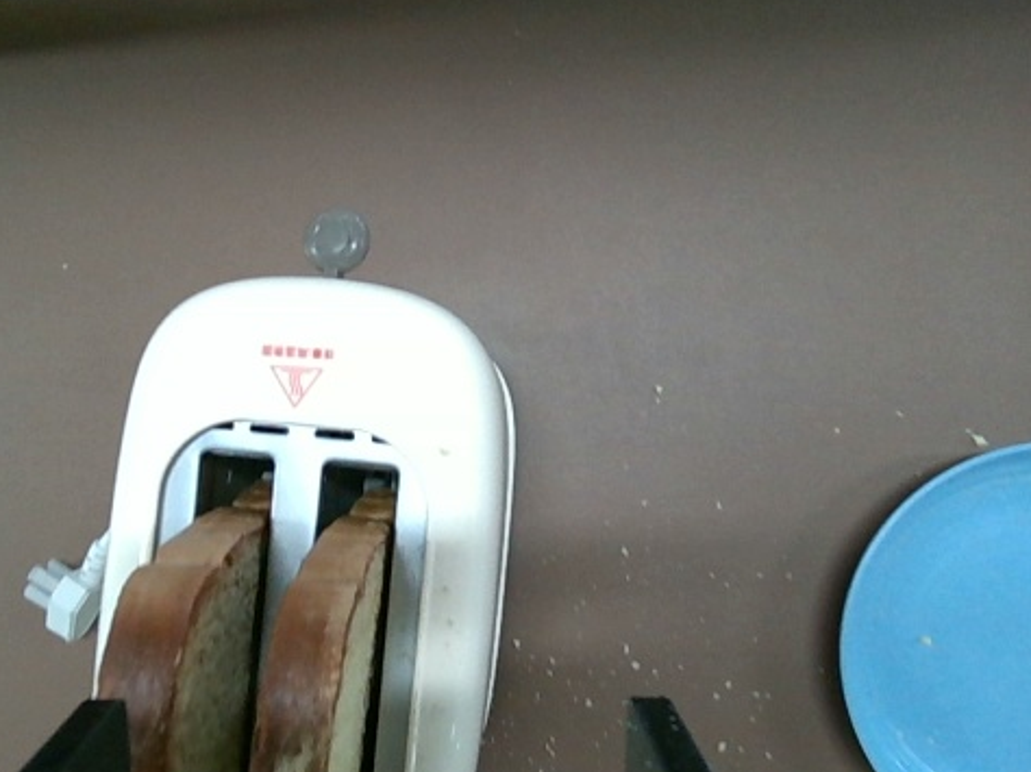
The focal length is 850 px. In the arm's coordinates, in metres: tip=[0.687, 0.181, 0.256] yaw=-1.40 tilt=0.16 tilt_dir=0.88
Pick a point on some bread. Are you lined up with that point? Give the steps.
Bread: at (318, 675)
Where the gripper would land: (435, 605)
Offset right in the image ≈ -0.021 m
Offset up in the image ≈ -0.003 m
Image right, in the arm's axes = (cos(yaw), sin(yaw)) = (cos(-1.40), sin(-1.40)) = (0.170, -0.985)
Image up, in the arm's axes = (-sin(yaw), cos(yaw)) = (0.985, 0.170)
Move = offset right × image right + offset up × image up = -0.021 × (0.170, -0.985) + (-0.003) × (0.985, 0.170) = (-0.007, 0.020) m
Target = tip + move = (0.687, 0.181) + (-0.007, 0.020) = (0.680, 0.201) m
Length of the move = √((-0.007)² + 0.020²) = 0.021 m
Lined up (within 0.02 m)? 0.021 ≥ 0.02, so no
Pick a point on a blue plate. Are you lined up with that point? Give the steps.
Blue plate: at (984, 599)
Where the gripper would land: (435, 605)
Offset right in the image ≈ 0.243 m
Offset up in the image ≈ -0.031 m
Image right, in the arm's axes = (cos(yaw), sin(yaw)) = (cos(-1.40), sin(-1.40)) = (0.170, -0.985)
Image up, in the arm's axes = (-sin(yaw), cos(yaw)) = (0.985, 0.170)
Move = offset right × image right + offset up × image up = 0.243 × (0.170, -0.985) + (-0.031) × (0.985, 0.170) = (0.011, -0.245) m
Target = tip + move = (0.687, 0.181) + (0.011, -0.245) = (0.698, -0.064) m
Length of the move = √(0.011² + (-0.245)²) = 0.245 m
Lined up (within 0.02 m)? 0.245 ≥ 0.02, so no
